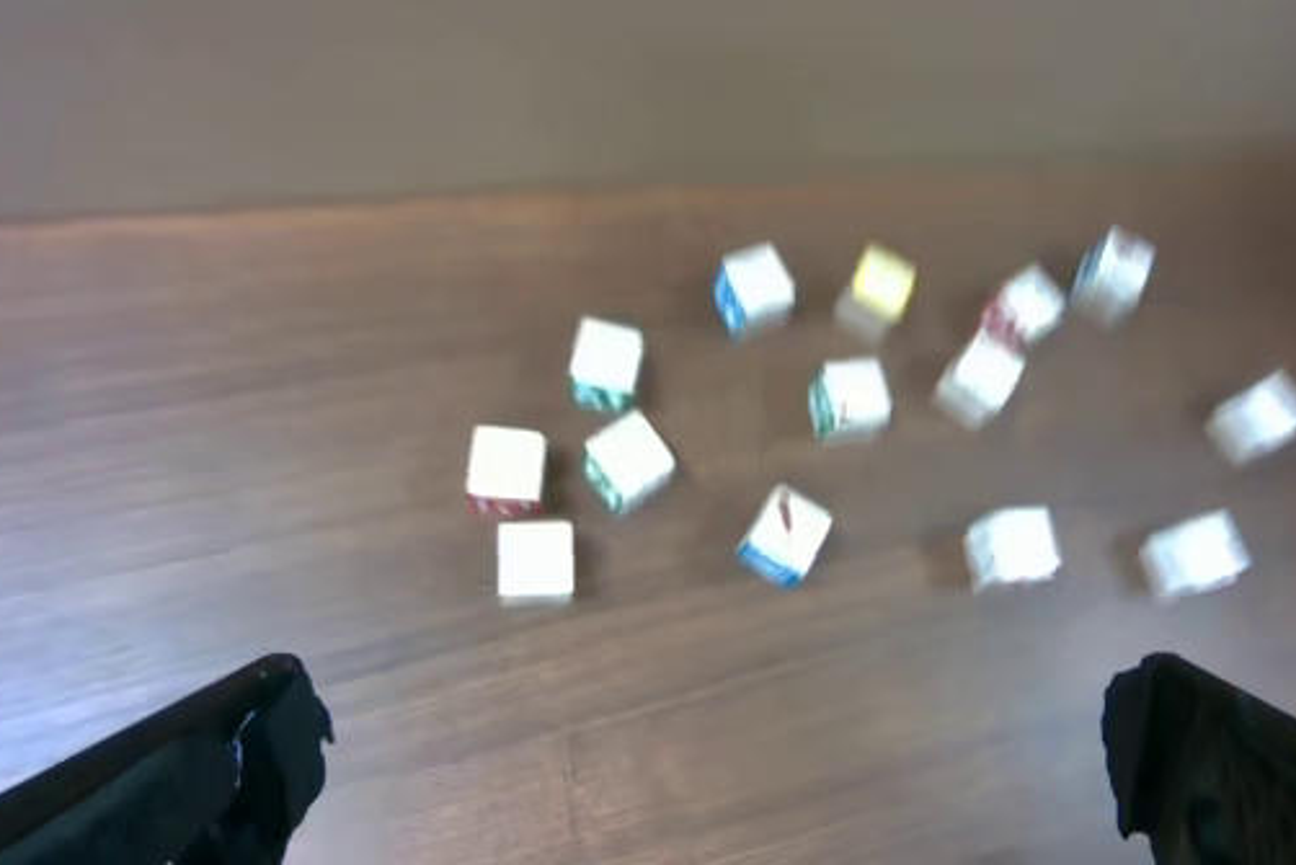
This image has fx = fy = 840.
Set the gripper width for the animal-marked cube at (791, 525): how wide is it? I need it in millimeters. Probably around 32 mm.
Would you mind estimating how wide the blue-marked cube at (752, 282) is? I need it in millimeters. Probably around 41 mm.
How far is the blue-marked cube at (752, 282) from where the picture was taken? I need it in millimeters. 420 mm, roughly.
